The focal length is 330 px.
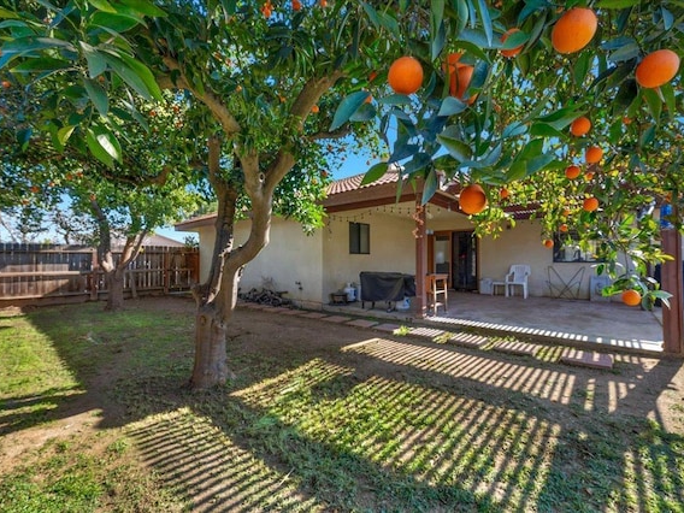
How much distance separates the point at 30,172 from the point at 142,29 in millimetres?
3224

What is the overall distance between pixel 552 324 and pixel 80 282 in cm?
1247

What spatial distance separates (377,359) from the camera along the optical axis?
15.1 feet

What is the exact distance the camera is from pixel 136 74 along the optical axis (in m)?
0.85

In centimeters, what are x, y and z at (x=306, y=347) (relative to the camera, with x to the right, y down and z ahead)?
(-54, 142, 525)

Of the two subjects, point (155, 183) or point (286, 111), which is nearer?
point (286, 111)

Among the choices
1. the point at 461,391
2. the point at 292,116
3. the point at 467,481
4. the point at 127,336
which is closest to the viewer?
the point at 467,481

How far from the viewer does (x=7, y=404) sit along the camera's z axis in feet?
11.3

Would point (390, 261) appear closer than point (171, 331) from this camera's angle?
No

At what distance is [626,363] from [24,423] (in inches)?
263

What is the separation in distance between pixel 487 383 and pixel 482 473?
1666 millimetres

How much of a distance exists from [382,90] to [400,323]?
233 inches

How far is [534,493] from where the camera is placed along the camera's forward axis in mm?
1996

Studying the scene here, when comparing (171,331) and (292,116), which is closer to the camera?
(292,116)

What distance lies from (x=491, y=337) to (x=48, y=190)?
8.03 metres

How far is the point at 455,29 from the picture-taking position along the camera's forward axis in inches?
33.6

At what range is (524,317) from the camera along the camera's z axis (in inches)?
274

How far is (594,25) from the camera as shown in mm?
804

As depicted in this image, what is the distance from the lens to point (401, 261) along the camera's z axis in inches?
443

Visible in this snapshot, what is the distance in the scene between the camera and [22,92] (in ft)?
8.45

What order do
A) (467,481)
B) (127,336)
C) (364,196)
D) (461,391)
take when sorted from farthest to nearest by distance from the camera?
1. (364,196)
2. (127,336)
3. (461,391)
4. (467,481)

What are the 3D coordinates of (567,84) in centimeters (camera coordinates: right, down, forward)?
(132, -100, 188)

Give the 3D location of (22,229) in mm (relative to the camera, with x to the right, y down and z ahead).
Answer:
(-9230, -789, 10123)
